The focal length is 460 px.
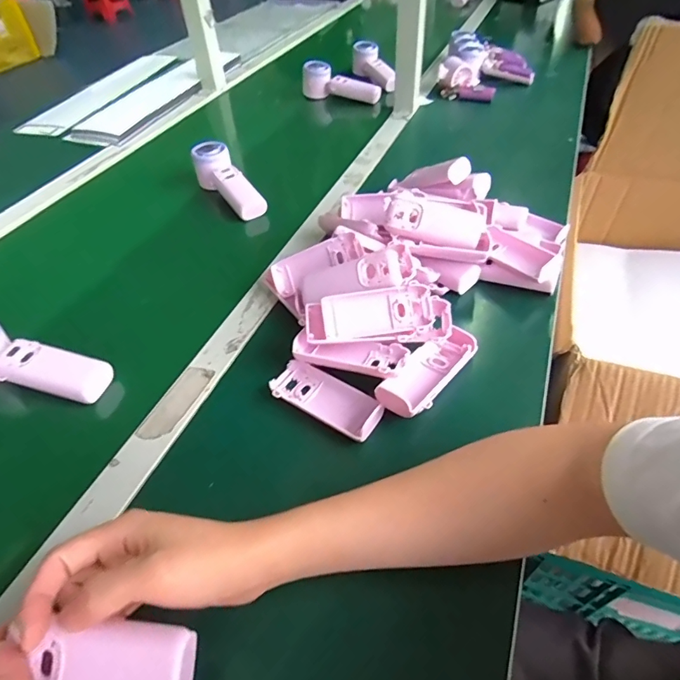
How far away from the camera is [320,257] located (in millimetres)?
519

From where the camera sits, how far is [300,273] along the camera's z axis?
52.5cm

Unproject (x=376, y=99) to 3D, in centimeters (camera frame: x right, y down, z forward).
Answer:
(7.3, -48.1, 91.8)

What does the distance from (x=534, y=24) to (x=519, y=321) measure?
1389mm

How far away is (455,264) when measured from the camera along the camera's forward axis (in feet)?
1.704

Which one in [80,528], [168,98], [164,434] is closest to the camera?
[80,528]

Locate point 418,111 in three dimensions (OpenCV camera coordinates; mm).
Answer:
(155, -448, 902)

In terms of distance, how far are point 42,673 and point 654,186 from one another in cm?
91.3

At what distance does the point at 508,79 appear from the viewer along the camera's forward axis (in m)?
0.950

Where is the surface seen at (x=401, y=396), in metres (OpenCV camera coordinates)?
(0.052, 0.048, 0.390)

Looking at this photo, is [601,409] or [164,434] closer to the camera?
[164,434]

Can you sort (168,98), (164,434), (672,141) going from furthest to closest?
1. (168,98)
2. (672,141)
3. (164,434)

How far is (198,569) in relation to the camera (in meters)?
0.267

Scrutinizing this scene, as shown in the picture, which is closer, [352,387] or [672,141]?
[352,387]

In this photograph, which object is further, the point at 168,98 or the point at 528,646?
the point at 168,98

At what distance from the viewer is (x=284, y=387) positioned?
0.440m

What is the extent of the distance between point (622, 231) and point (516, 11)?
1056 mm

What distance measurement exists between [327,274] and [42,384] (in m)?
0.292

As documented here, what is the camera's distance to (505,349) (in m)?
0.529

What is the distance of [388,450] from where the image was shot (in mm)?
425

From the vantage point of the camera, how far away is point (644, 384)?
45.1 centimetres

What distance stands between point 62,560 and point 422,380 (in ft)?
0.982

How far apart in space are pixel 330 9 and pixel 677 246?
47.67 inches
